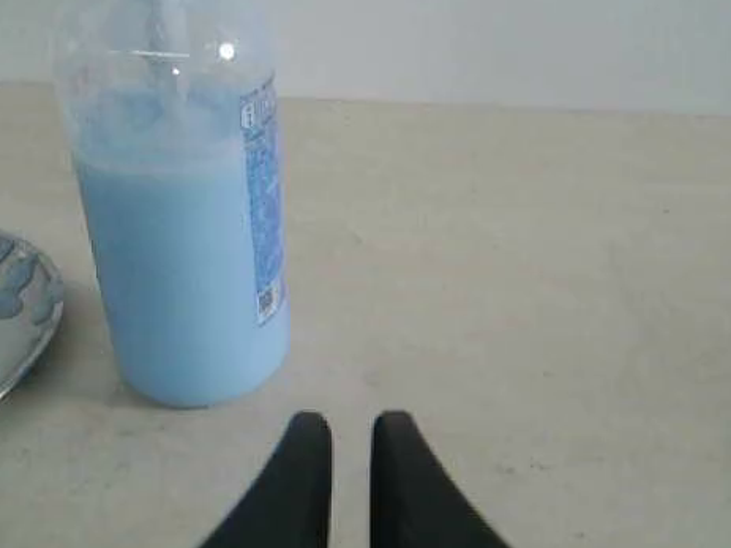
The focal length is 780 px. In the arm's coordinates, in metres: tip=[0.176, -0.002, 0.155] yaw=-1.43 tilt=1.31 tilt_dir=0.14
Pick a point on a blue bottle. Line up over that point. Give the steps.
Blue bottle: pixel (180, 212)
Where the gripper would land: below the picture
Error right in the picture ≈ -0.069 m
Error up in the picture ≈ 0.181 m
Picture right, in the arm's axes = (cos(yaw), sin(yaw)) = (cos(-1.43), sin(-1.43)) = (0.140, -0.990)
Picture up, in the arm's axes = (-sin(yaw), cos(yaw)) = (0.990, 0.140)
Move = error right × picture right + error up × picture up = -0.069 × (0.140, -0.990) + 0.181 × (0.990, 0.140) = (0.170, 0.094) m
Target = tip + move = (0.176, -0.002) + (0.170, 0.094) = (0.346, 0.092) m
Length of the move = √(0.170² + 0.094²) = 0.194 m
Lined up before moving (within 0.02 m)? 0.194 ≥ 0.02, so no
